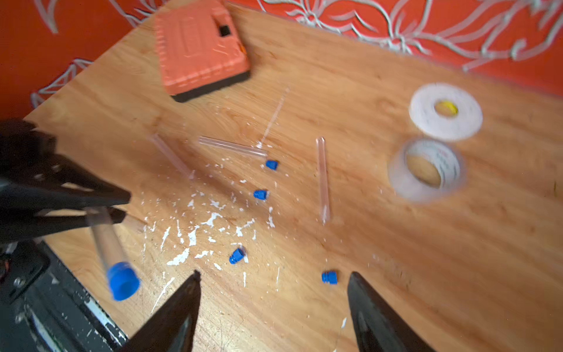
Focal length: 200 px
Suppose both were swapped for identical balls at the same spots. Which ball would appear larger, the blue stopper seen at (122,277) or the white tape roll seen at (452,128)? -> the blue stopper
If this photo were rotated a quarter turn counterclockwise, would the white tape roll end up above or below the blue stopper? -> above
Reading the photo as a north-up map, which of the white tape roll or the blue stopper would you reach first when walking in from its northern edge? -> the white tape roll
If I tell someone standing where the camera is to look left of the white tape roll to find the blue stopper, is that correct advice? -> yes
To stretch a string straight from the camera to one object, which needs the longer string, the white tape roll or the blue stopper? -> the white tape roll
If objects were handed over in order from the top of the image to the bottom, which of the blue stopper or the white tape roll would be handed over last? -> the blue stopper
